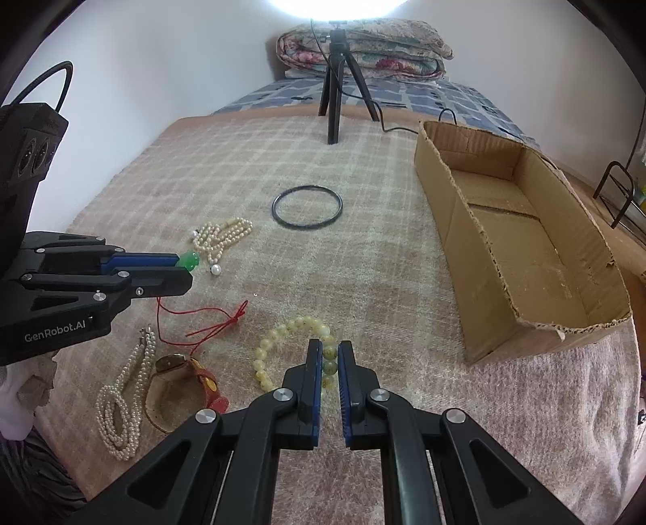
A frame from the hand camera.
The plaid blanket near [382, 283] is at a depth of 18.0 cm.
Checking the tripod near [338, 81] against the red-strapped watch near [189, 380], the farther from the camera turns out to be the tripod.
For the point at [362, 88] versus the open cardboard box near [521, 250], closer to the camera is the open cardboard box near [521, 250].
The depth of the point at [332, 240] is 20.9 cm.
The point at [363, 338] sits 15.9 cm from the camera.
